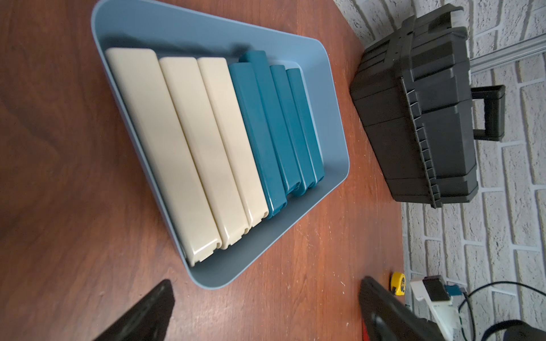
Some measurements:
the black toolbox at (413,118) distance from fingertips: 43 cm
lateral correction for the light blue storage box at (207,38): left
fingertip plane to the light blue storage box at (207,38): 14 cm
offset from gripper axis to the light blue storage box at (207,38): 6 cm to the left / 11 cm up
